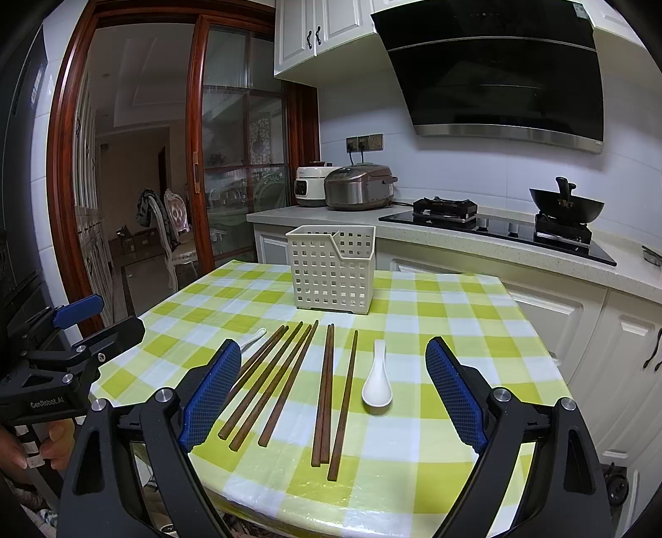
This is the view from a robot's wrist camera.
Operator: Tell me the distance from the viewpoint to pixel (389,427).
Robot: Pixel (389,427) sits about 23.3 centimeters away.
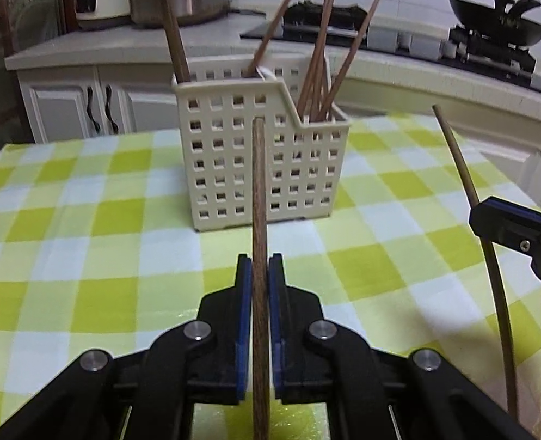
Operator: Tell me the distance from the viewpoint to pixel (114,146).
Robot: Pixel (114,146) sits about 44.8 centimeters away.
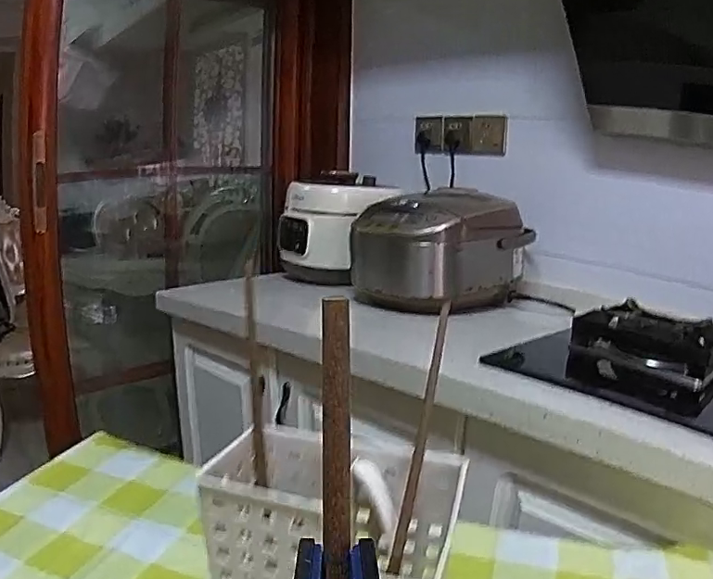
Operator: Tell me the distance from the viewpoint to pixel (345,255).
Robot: Pixel (345,255) sits about 122.6 centimeters away.
